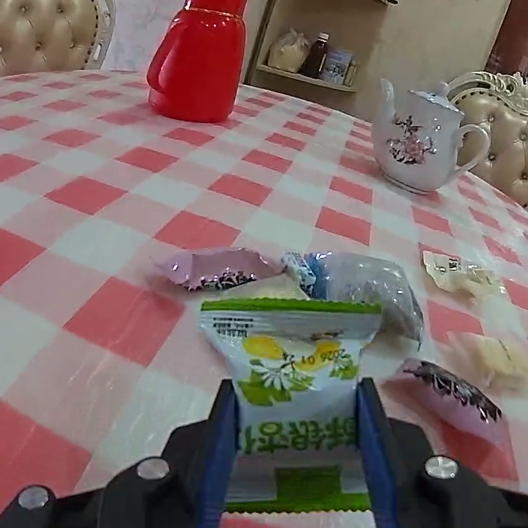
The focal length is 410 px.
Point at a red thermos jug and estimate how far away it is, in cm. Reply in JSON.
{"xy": [198, 54], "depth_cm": 50.3}
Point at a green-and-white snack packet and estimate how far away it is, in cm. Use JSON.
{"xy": [291, 379], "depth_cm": 12.3}
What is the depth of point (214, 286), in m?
0.259
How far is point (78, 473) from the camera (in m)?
0.140
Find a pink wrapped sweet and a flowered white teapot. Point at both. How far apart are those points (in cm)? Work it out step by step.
Pink wrapped sweet: pixel (212, 269), depth ~ 25.6 cm
Flowered white teapot: pixel (418, 147), depth ~ 53.1 cm
Gap in the image plane ~ 29.0 cm
Depth gap = 53.1 - 25.6 = 27.5 cm
Distance = sqrt(gap in the image plane**2 + depth gap**2) = sqrt(29.0**2 + 27.5**2) = 40.0 cm
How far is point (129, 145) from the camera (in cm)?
42.8
